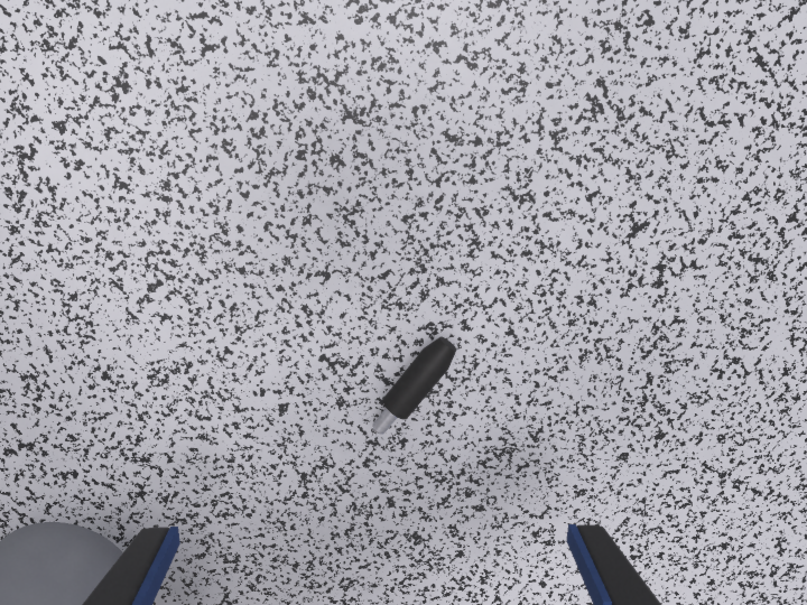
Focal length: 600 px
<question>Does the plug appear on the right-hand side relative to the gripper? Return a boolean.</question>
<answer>true</answer>
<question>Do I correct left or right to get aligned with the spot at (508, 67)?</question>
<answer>right</answer>
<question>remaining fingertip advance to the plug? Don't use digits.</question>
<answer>six centimetres</answer>
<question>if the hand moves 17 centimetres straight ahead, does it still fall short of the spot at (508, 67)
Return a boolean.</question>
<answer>false</answer>
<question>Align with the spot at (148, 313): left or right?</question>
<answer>left</answer>
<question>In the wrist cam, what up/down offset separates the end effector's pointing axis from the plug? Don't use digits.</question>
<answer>up: one centimetre</answer>
